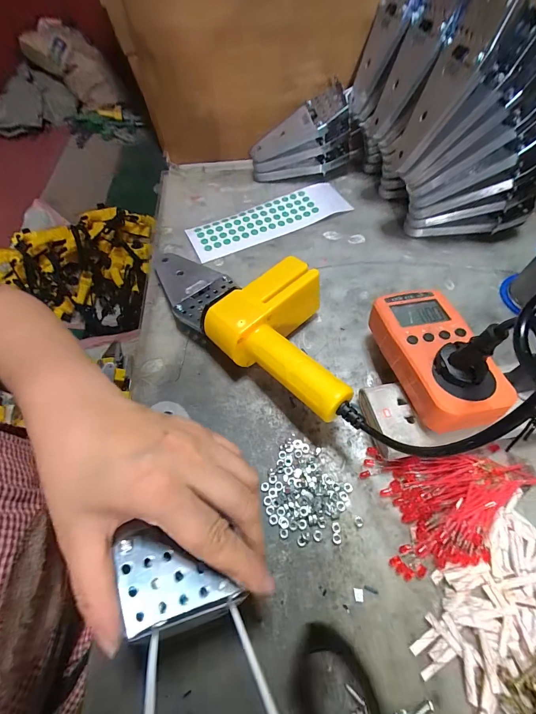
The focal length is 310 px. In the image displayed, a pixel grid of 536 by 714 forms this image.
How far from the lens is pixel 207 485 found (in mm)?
161

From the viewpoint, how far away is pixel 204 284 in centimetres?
33.3

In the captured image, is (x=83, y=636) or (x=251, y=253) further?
(x=251, y=253)

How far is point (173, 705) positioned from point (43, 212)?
1858mm

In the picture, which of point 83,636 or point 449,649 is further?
point 83,636

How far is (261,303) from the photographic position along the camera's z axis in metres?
0.28

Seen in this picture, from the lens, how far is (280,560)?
227 millimetres

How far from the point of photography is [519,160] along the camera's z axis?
0.31 m

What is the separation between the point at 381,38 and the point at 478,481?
1.645 feet

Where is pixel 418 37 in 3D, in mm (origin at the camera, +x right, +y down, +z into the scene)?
(159, -339, 327)

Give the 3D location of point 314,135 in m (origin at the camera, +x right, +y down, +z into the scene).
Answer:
(0.062, -0.296, 0.411)

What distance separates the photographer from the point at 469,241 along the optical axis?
1.261ft

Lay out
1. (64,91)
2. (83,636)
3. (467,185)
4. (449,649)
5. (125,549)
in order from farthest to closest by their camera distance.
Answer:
(64,91) > (467,185) > (83,636) > (449,649) > (125,549)

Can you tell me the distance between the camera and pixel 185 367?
30.8cm

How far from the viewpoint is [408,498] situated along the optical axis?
0.24m

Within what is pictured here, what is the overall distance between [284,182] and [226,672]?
535 mm

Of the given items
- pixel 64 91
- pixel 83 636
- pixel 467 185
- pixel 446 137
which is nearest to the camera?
pixel 83 636

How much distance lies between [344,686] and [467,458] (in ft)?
0.58

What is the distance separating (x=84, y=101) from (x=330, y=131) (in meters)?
2.16

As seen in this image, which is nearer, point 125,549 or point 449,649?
point 125,549

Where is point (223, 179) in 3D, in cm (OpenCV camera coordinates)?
(-6.6, -26.7, 46.2)

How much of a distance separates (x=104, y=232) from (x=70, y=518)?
4.192 feet

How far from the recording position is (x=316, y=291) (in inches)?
11.81
